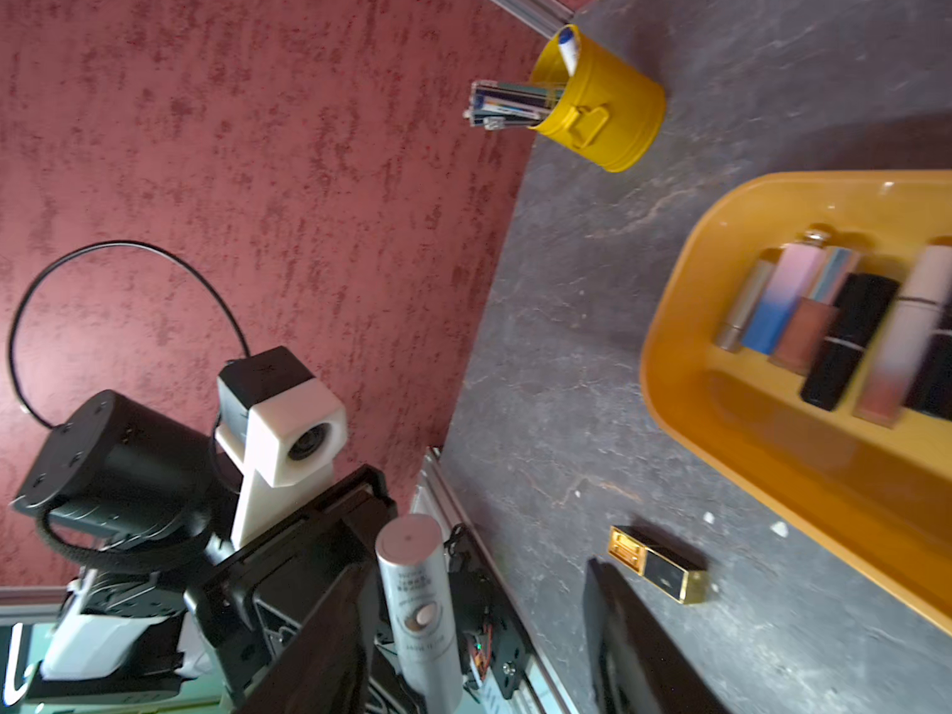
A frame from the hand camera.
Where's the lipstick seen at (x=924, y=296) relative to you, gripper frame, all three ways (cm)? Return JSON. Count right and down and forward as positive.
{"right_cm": 23, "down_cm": -1, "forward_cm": 15}

